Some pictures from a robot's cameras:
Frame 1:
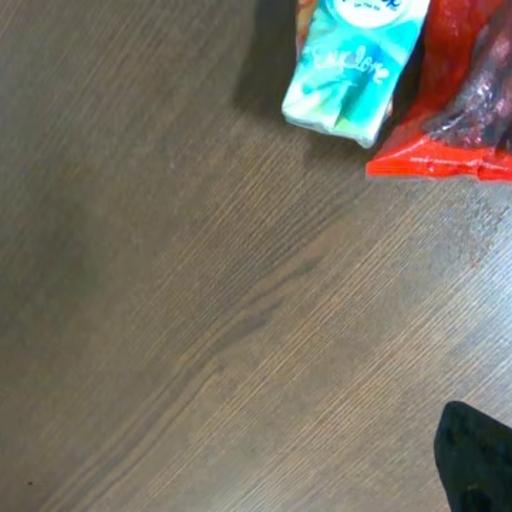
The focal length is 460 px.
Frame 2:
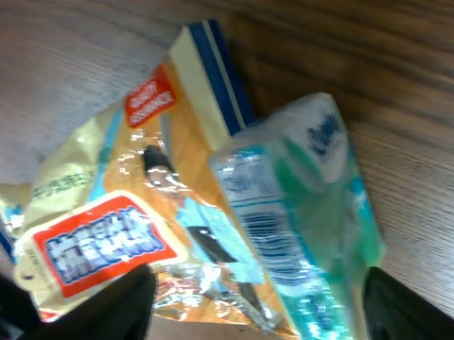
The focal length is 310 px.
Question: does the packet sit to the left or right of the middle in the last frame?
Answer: left

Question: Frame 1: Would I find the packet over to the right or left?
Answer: right

